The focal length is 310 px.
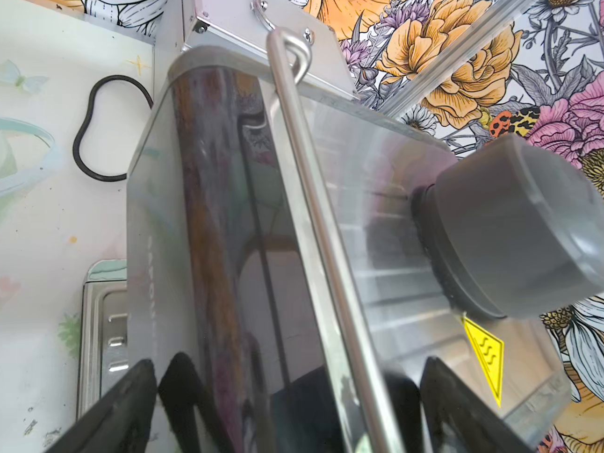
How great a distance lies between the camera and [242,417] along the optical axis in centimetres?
8.0

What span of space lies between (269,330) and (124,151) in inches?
14.27

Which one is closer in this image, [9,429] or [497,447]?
[497,447]

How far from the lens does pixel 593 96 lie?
56.2 centimetres

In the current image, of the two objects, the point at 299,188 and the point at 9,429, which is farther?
the point at 9,429

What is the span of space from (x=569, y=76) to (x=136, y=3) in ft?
2.501

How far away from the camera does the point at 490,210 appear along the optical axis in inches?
5.23

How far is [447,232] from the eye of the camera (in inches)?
5.60

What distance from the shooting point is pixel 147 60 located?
0.445m

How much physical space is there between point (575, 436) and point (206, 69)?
80.2 cm

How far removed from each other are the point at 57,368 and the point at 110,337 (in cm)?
4.1

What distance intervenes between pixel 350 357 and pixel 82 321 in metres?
0.287

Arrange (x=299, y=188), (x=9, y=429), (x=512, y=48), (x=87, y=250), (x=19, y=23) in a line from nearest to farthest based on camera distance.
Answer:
(x=299, y=188), (x=9, y=429), (x=87, y=250), (x=19, y=23), (x=512, y=48)

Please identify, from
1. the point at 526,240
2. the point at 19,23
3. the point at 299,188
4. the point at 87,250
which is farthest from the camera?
the point at 19,23

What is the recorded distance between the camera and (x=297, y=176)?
0.105 meters

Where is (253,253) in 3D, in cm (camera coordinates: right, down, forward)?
(-1.4, 0.7, 9.3)

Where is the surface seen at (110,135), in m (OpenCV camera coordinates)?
(-0.229, -0.102, 0.362)

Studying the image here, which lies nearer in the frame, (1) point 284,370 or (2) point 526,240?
(1) point 284,370

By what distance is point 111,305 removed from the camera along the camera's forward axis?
28.6cm

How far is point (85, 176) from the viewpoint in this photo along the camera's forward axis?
1.073 ft

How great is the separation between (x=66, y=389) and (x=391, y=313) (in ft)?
0.905

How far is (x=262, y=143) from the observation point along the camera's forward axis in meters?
0.108

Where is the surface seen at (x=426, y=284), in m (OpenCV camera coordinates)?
(0.053, 0.022, 0.138)
